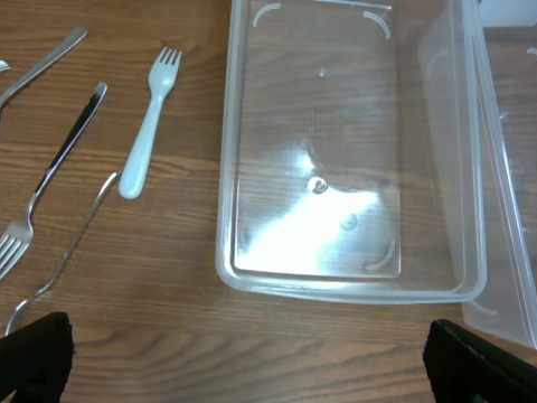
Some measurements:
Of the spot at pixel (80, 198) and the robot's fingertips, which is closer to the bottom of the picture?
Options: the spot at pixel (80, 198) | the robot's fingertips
the robot's fingertips
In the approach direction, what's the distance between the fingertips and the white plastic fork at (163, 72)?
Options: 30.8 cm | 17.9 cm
30.8 cm
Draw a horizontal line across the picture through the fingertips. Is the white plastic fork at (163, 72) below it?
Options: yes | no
no
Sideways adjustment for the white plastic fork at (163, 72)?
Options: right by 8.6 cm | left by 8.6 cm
left by 8.6 cm
